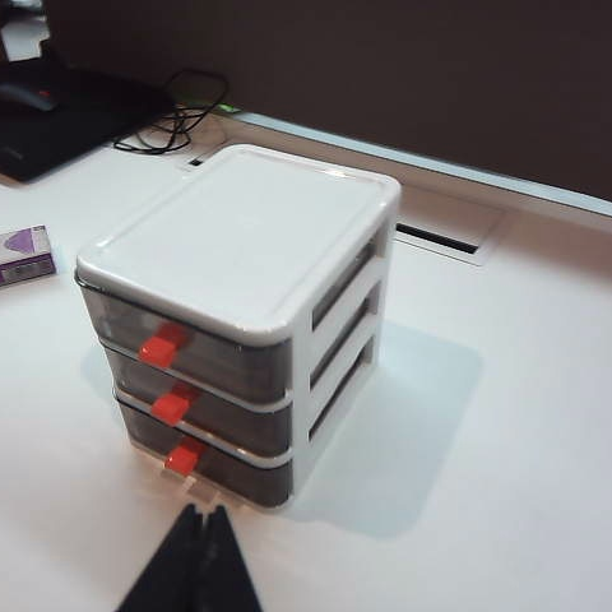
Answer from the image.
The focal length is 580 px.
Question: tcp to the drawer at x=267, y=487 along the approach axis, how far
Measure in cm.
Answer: 17.9 cm

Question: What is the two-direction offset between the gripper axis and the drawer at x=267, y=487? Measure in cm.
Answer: right: 0.9 cm, down: 19.6 cm

